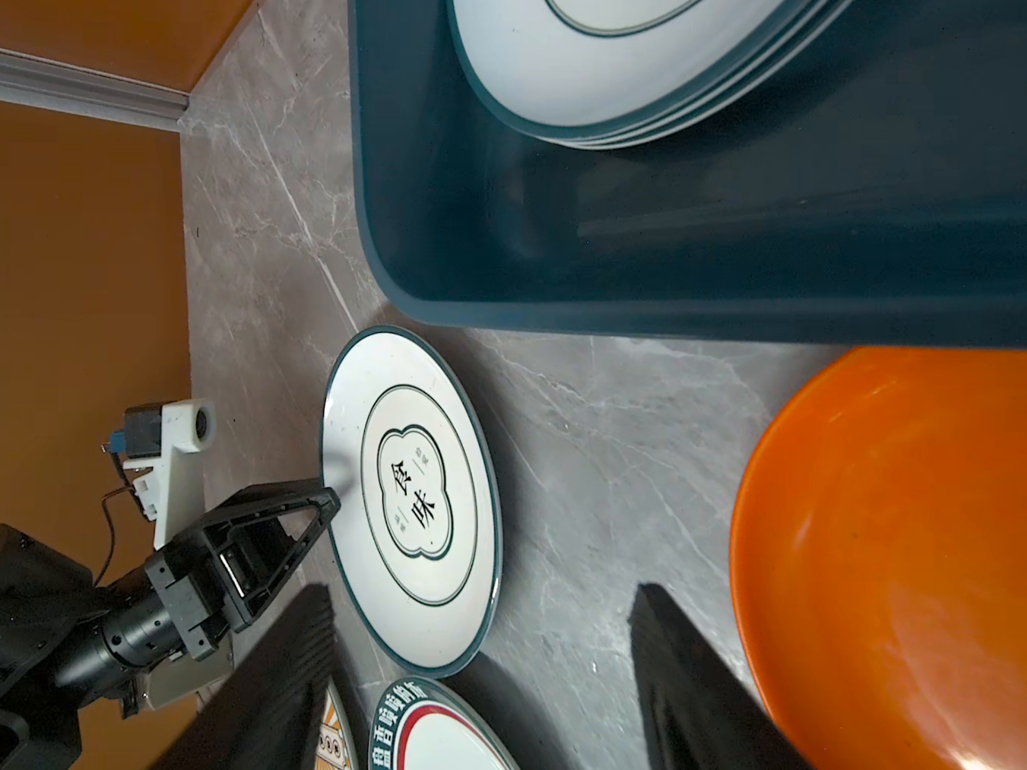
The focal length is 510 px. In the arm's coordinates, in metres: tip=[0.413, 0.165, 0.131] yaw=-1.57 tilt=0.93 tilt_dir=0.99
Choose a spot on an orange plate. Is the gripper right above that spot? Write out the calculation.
Orange plate: pixel (980, 530)
Where the gripper would land: (734, 474)
Error right in the picture: about 0.060 m
Error up in the picture: about 0.001 m
Picture right, in the arm's axes = (cos(yaw), sin(yaw)) = (cos(-1.57), sin(-1.57)) = (0.001, -1.000)
Picture up, in the arm's axes = (-sin(yaw), cos(yaw)) = (1.000, 0.001)
Move = error right * picture right + error up * picture up = 0.060 * (0.001, -1.000) + 0.001 * (1.000, 0.001) = (0.001, -0.060) m
Target = tip + move = (0.413, 0.165) + (0.001, -0.060) = (0.414, 0.105) m
Distance to move = sqrt(0.001^2 + (-0.060)^2) = 0.060 m
Lined up (within 0.02 m)? 0.060 >= 0.02, so no
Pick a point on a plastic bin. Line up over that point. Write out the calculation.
Plastic bin: pixel (965, 182)
Where the gripper would land: (734, 474)
Error right in the picture: about 0.057 m
Error up in the picture: about 0.081 m
Picture right, in the arm's axes = (cos(yaw), sin(yaw)) = (cos(-1.57), sin(-1.57)) = (0.001, -1.000)
Picture up, in the arm's axes = (-sin(yaw), cos(yaw)) = (1.000, 0.001)
Move = error right * picture right + error up * picture up = 0.057 * (0.001, -1.000) + 0.081 * (1.000, 0.001) = (0.081, -0.057) m
Target = tip + move = (0.413, 0.165) + (0.081, -0.057) = (0.494, 0.108) m
Distance to move = sqrt(0.081^2 + (-0.057)^2) = 0.099 m
Lined up before the move (within 0.02 m)? 0.099 >= 0.02, so no
